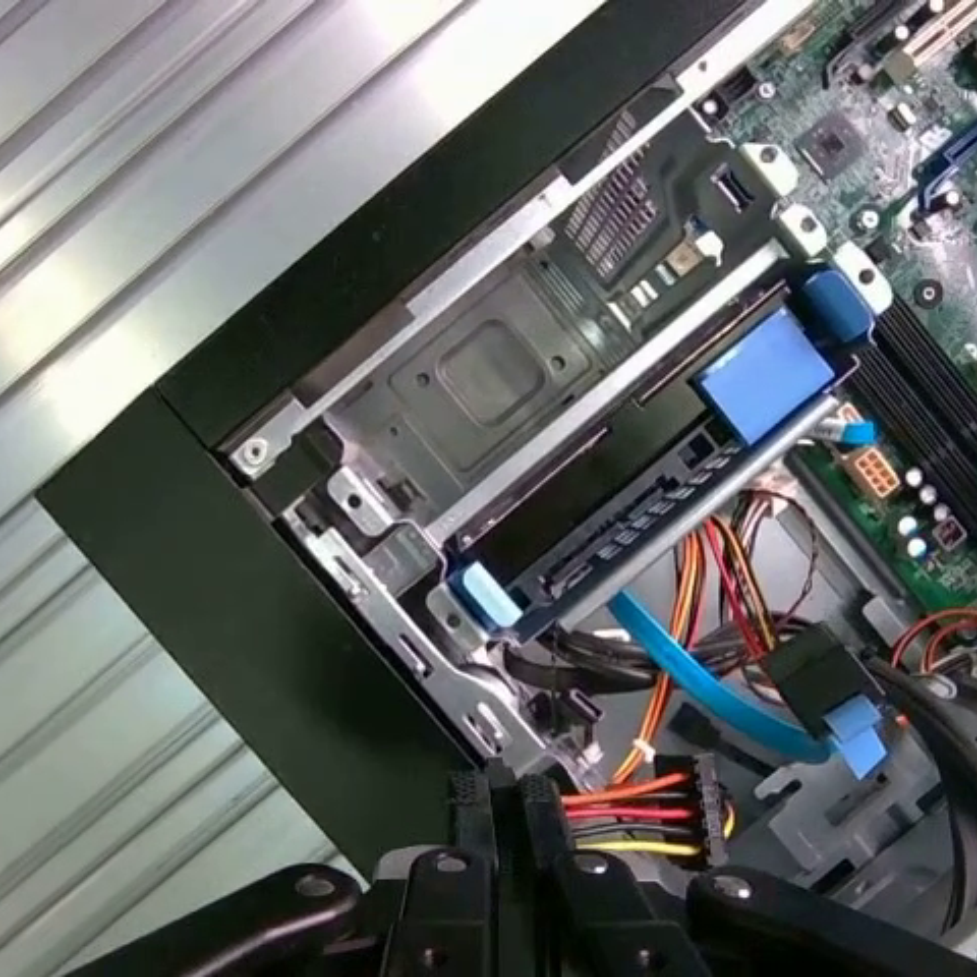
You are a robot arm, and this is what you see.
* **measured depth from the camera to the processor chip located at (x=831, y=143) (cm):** 32.2
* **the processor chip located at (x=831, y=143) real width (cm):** 2.3
